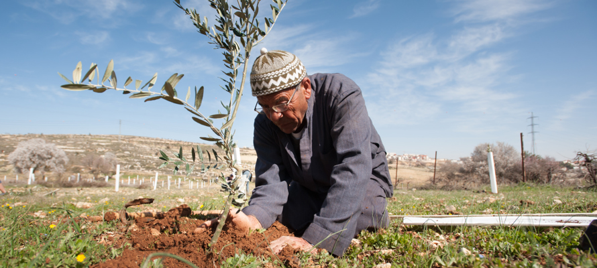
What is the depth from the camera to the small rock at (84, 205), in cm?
406.2
